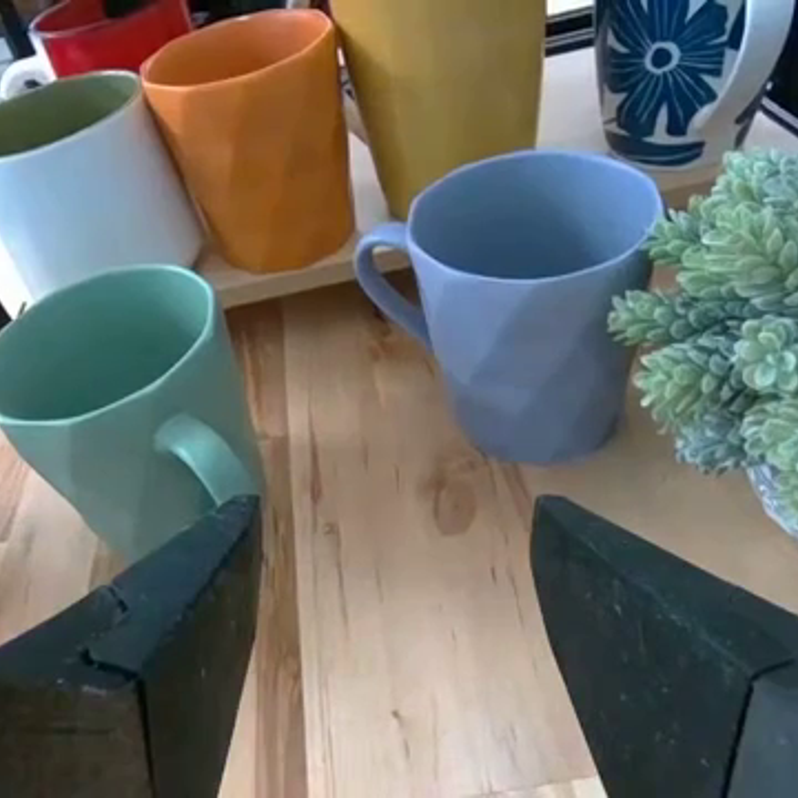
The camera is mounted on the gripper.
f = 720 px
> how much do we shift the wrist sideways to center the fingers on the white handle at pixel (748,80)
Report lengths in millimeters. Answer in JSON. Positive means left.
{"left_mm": -157}
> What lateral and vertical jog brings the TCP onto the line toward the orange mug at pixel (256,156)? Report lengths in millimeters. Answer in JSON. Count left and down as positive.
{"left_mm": 48, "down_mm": -51}
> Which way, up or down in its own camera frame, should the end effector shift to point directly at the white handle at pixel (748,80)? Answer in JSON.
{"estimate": "up"}
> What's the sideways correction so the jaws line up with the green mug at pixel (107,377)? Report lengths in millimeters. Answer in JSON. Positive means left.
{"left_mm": 108}
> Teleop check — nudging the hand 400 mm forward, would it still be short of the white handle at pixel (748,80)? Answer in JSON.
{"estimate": false}
